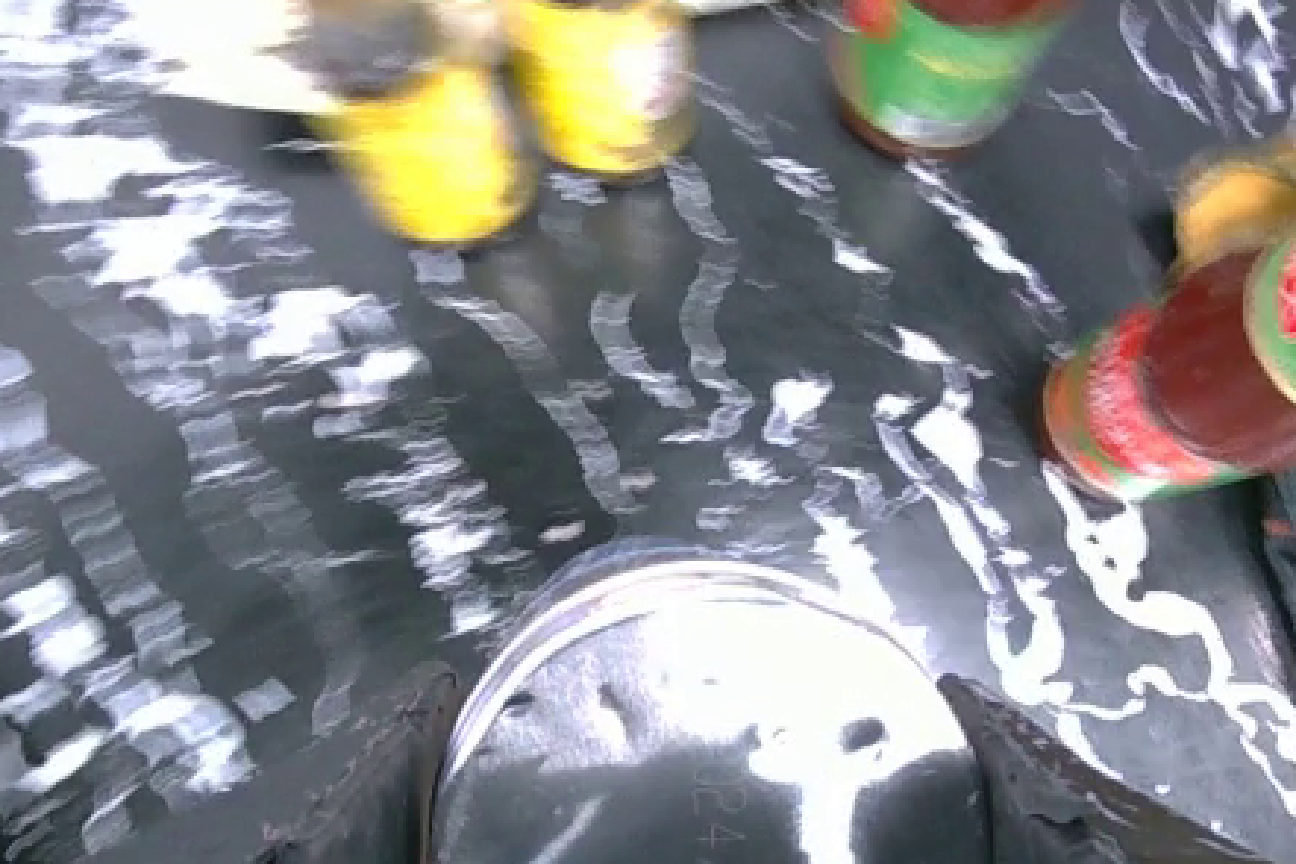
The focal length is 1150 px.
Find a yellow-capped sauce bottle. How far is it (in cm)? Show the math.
Pixel: (598, 42)
Endpoints: (511, 13), (675, 5)
Size in pixels = sqrt((675 - 511)**2 + (13 - 5)**2) = 164 px
Real size ~ 3.9 cm
Distance from the camera = focal length * real size / size in pixels = 1150 * 3.9 / 164 = 27.3 cm
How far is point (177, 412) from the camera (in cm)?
34.7
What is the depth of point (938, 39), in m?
0.28
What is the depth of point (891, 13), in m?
0.29
